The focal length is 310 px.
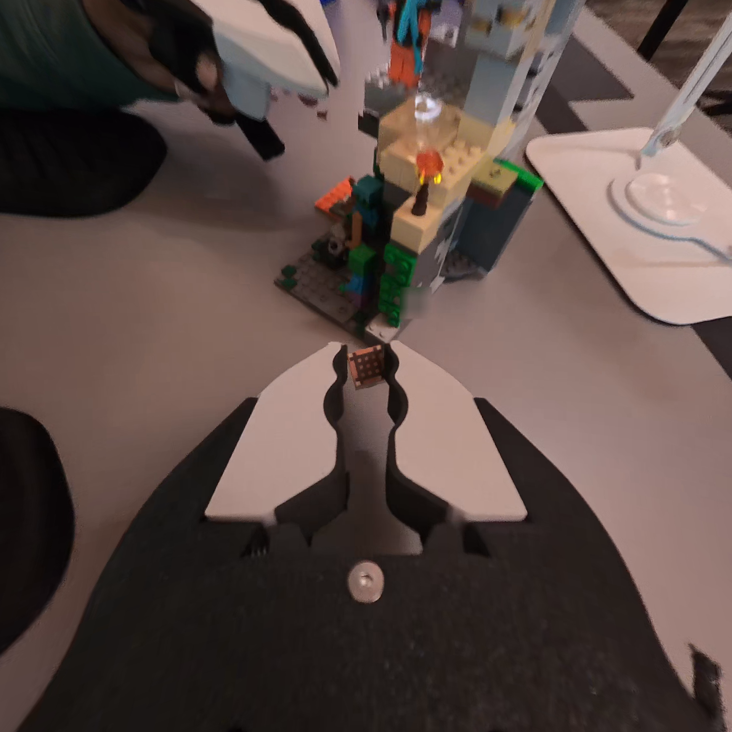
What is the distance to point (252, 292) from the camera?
21.9 centimetres

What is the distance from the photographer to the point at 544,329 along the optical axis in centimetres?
21.4

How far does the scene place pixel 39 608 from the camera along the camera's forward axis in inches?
5.30

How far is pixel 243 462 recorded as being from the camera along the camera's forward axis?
0.074m

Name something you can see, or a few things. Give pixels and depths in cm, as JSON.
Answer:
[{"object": "model", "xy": [419, 214], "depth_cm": 13.1}, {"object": "small brown grid-patterned brick", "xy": [366, 368], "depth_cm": 13.8}]

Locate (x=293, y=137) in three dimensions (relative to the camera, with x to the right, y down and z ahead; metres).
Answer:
(-0.072, -0.225, 0.302)

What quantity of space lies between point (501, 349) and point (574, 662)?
0.183 metres

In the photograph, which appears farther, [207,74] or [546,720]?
[207,74]

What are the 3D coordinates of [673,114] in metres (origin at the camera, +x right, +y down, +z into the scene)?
(0.270, -0.222, 0.271)

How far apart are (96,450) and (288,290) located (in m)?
0.145

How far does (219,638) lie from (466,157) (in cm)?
16.9

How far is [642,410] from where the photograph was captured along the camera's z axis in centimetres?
19.0

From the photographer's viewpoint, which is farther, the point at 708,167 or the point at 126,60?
the point at 708,167

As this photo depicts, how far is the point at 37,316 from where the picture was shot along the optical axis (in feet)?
0.671

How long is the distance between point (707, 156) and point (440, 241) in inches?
14.62

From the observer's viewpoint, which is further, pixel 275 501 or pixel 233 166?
pixel 233 166

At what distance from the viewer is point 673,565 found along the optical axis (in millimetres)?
154

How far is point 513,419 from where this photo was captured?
0.185m
